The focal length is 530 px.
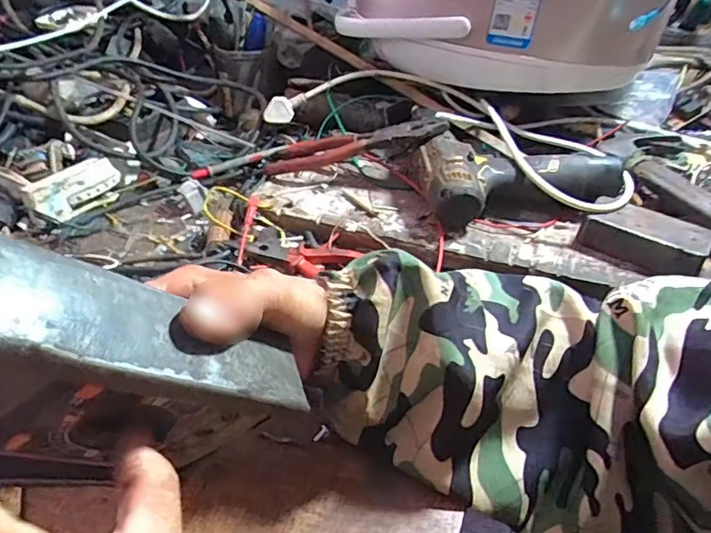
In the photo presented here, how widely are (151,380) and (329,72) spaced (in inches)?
22.82

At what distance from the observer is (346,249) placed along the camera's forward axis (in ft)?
1.689

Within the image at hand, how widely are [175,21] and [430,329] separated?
683mm

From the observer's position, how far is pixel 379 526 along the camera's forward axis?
12.71 inches

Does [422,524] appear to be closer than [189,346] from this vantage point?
No

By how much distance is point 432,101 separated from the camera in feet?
2.154

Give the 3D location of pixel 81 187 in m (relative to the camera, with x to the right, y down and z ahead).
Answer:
(-0.288, -0.083, 0.560)

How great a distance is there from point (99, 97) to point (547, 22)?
51.8 centimetres

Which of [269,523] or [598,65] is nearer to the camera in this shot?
[269,523]

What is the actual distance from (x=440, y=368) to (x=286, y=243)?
257 mm

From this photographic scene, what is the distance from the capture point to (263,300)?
26.6cm

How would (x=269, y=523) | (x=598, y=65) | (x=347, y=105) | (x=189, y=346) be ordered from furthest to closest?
(x=347, y=105) > (x=598, y=65) > (x=269, y=523) > (x=189, y=346)

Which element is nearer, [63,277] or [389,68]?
[63,277]

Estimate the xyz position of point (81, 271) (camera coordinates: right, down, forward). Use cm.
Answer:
(-10.5, 0.2, 20.4)

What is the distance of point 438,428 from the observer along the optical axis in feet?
1.094

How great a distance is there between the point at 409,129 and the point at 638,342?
0.317m

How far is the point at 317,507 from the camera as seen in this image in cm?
33.1

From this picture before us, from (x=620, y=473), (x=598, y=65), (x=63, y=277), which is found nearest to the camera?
(x=63, y=277)

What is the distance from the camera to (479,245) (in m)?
0.509

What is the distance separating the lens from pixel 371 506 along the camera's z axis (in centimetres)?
33.3

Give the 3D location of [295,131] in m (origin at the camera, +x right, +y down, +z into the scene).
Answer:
(-0.077, -0.172, 0.682)

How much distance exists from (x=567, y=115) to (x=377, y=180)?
259mm

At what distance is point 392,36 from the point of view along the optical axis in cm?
62.8
